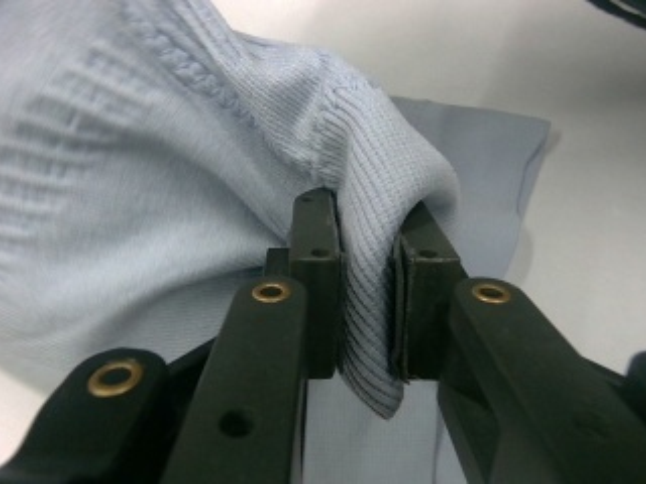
**Question:** which one is more distant the fabric near (198, 172) or the point at (352, 368)
(A) the fabric near (198, 172)
(B) the point at (352, 368)
**Answer:** A

**Question:** How far is the point at (590, 321) from where the picture was taken?
(A) 31.1 centimetres
(B) 15.7 centimetres
**Answer:** B

**Question:** depth check: the point at (43, 132) vs the point at (608, 168), which is farther
(A) the point at (43, 132)
(B) the point at (608, 168)
**Answer:** B

